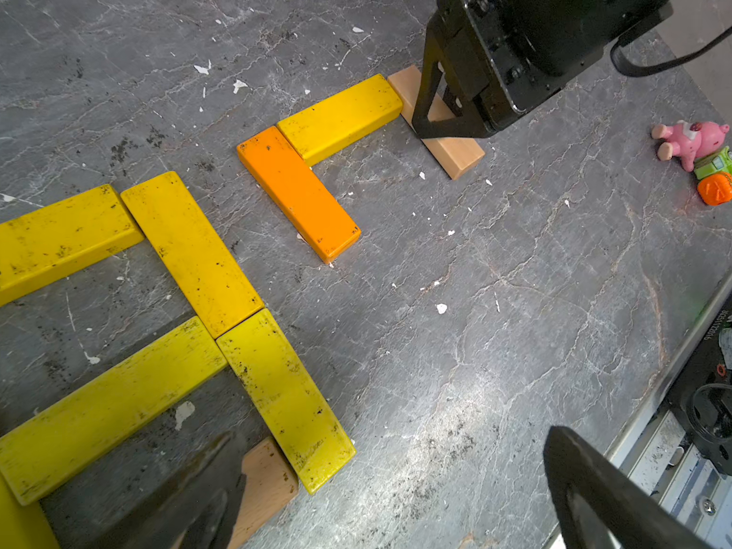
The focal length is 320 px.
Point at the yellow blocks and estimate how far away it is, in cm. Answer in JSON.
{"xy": [190, 252], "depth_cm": 17.3}
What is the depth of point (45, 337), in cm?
15.8
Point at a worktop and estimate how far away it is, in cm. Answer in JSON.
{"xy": [484, 322], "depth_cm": 22.9}
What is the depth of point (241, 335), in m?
0.170
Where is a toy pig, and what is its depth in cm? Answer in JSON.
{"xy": [689, 141], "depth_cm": 32.5}
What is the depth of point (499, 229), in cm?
25.4
